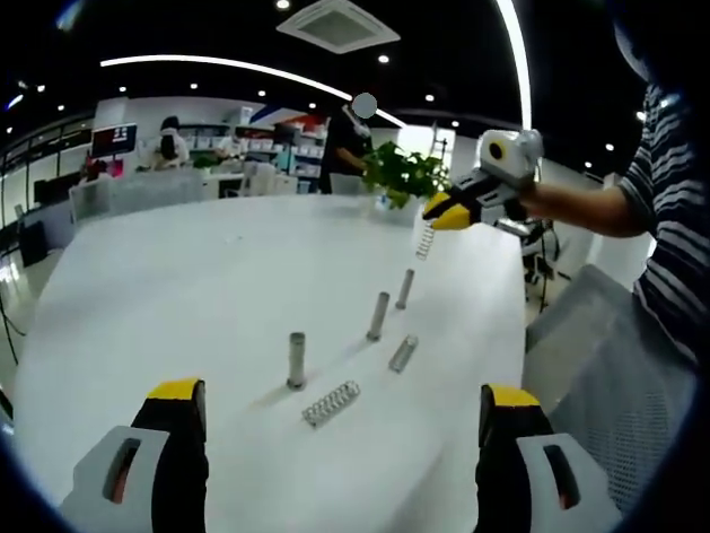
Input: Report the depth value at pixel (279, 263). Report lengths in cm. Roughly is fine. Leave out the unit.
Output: 42
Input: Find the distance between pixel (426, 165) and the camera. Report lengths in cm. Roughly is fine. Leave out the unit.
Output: 84
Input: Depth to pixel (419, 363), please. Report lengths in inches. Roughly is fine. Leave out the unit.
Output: 9
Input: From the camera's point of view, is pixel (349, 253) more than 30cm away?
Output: yes
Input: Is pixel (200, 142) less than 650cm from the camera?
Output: yes
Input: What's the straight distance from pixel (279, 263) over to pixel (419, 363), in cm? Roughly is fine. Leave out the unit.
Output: 30
